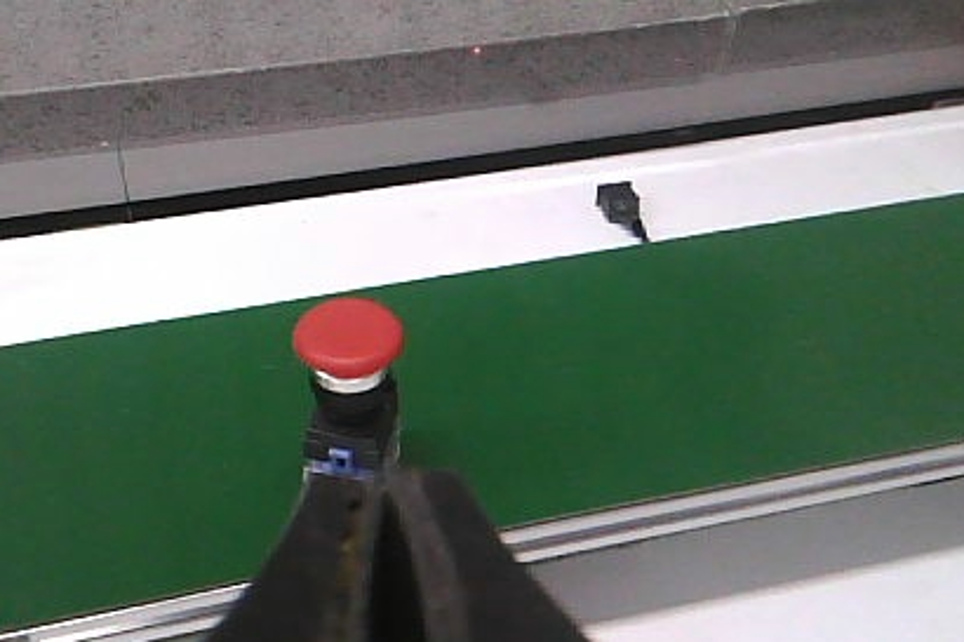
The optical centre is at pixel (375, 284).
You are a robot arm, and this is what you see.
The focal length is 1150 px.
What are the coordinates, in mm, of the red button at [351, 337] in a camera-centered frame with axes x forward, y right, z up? (401, -9, -19)
